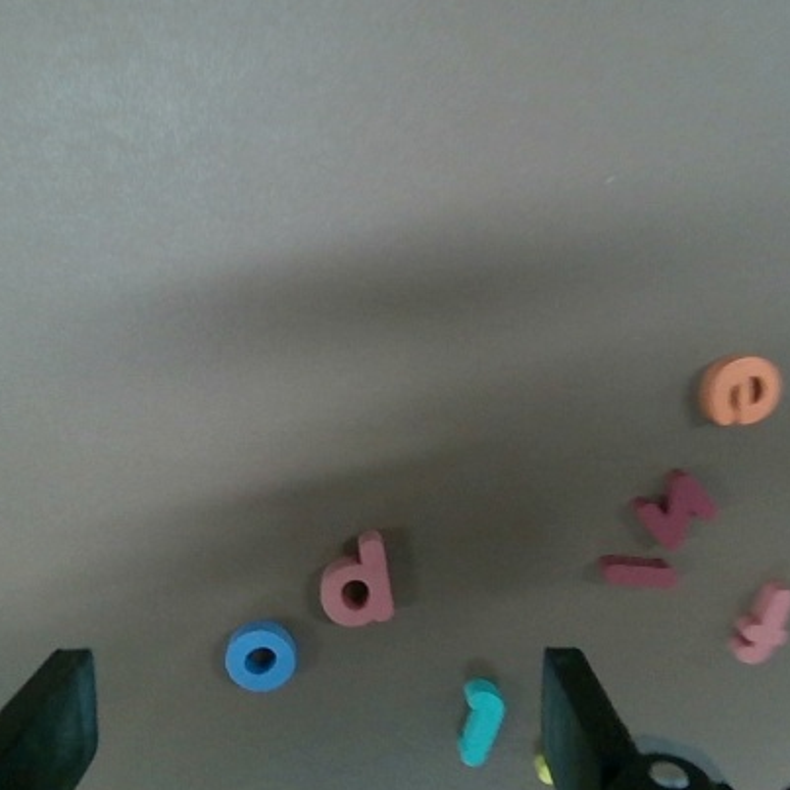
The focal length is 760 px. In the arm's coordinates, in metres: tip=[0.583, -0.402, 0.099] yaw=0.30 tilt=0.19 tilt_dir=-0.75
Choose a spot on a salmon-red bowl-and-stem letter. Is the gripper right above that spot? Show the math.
Salmon-red bowl-and-stem letter: pixel (359, 581)
Spot straight below the gripper: (309, 477)
Error right in the picture ≈ 0.017 m
Error up in the picture ≈ -0.042 m
Picture right, in the arm's axes = (cos(yaw), sin(yaw)) = (cos(0.30), sin(0.30)) = (0.955, 0.296)
Picture up, in the arm's axes = (-sin(yaw), cos(yaw)) = (-0.296, 0.955)
Move = error right × picture right + error up × picture up = 0.017 × (0.955, 0.296) + (-0.042) × (-0.296, 0.955) = (0.029, -0.035) m
Target = tip + move = (0.583, -0.402) + (0.029, -0.035) = (0.612, -0.437) m
Distance to move = √(0.029² + (-0.035)²) = 0.045 m
Lined up (within 0.02 m)? 0.045 ≥ 0.02, so no
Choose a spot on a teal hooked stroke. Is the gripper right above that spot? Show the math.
Teal hooked stroke: pixel (481, 720)
Spot straight below the gripper: (309, 477)
Error right in the picture ≈ 0.062 m
Error up in the picture ≈ -0.100 m
Picture right, in the arm's axes = (cos(yaw), sin(yaw)) = (cos(0.30), sin(0.30)) = (0.955, 0.296)
Picture up, in the arm's axes = (-sin(yaw), cos(yaw)) = (-0.296, 0.955)
Move = error right × picture right + error up × picture up = 0.062 × (0.955, 0.296) + (-0.100) × (-0.296, 0.955) = (0.089, -0.077) m
Target = tip + move = (0.583, -0.402) + (0.089, -0.077) = (0.672, -0.479) m
Distance to move = √(0.089² + (-0.077)²) = 0.118 m
Lined up (within 0.02 m)? 0.118 ≥ 0.02, so no
